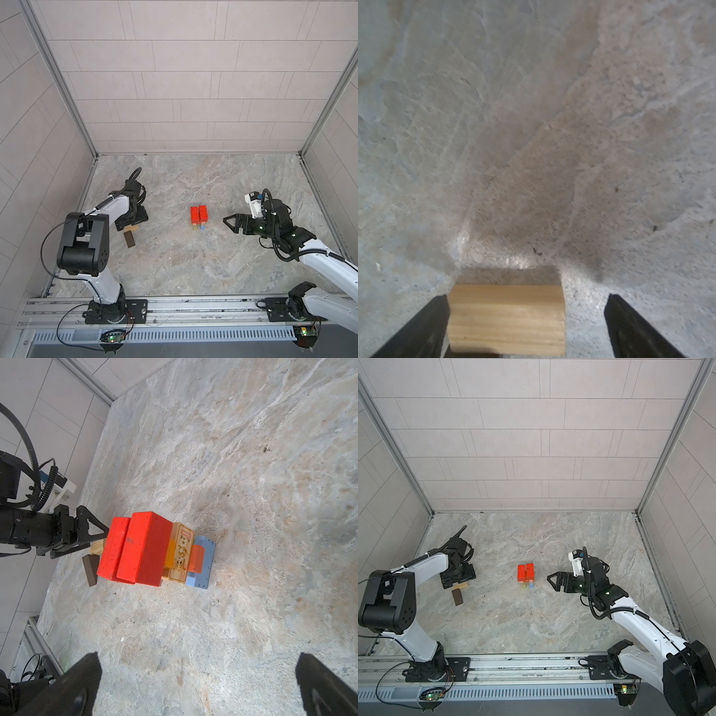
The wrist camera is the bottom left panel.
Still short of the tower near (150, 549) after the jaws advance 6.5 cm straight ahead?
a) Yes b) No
a
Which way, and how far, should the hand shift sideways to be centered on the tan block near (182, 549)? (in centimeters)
Left: 1.4 cm.
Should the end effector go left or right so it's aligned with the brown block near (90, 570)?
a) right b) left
b
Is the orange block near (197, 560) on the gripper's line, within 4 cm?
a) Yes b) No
a
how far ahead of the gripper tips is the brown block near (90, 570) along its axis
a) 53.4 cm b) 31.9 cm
b
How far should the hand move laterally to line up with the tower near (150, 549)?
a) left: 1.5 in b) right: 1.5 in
a
